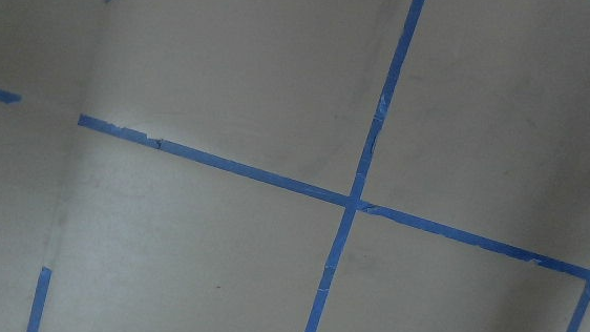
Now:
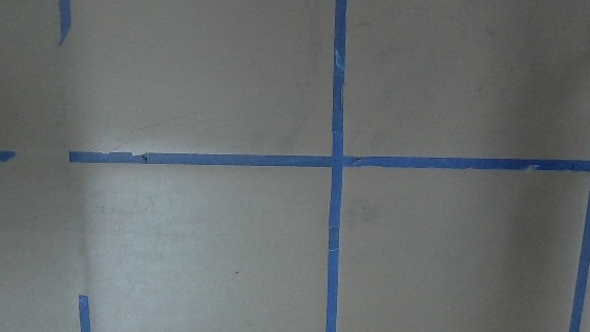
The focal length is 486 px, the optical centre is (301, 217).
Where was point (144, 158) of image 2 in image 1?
[158, 143]
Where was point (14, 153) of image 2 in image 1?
[19, 98]
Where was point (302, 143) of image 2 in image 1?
[324, 175]
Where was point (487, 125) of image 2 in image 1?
[504, 209]
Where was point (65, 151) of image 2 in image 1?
[76, 112]
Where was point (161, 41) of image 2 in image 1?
[212, 33]
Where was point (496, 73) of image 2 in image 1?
[525, 162]
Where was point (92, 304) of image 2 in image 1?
[54, 280]
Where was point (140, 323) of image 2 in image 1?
[99, 312]
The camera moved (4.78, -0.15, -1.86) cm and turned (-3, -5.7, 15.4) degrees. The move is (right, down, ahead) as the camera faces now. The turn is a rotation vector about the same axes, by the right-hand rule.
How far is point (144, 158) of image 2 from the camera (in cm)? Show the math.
In image 1: (158, 143)
Lens distortion: small
Corrected for the turn = (158, 143) rotated by (3, 5.7, -15.4) degrees = (190, 153)
Disparity in x = 190 − 144 = 46 px
Pixels from centre = 190 − 301 = -111 px
Depth = (focal length × move right − pixels from centre × move ahead) / disparity = (486 × 4.78 − (-111) × (-1.86)) / 46 = (2323.08 − 206.46) / 46 = 2116.62 / 46 = 46.0 cm
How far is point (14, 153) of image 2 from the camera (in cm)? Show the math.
In image 1: (19, 98)
Lens distortion: small
Corrected for the turn = (19, 98) rotated by (3, 5.7, -15.4) degrees = (54, 148)
Disparity in x = 54 − 14 = 40 px
Pixels from centre = 54 − 301 = -247 px
Depth = (focal length × move right − pixels from centre × move ahead) / disparity = (486 × 4.78 − (-247) × (-1.86)) / 40 = (2323.08 − 459.42) / 40 = 1863.66 / 40 = 46.6 cm
